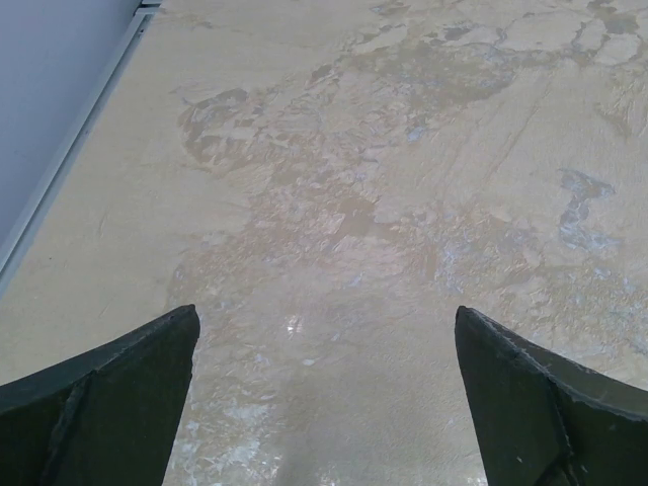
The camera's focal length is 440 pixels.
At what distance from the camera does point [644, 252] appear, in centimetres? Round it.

It's roughly 23 cm from the lens.

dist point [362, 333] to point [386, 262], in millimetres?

Estimated: 44 mm.

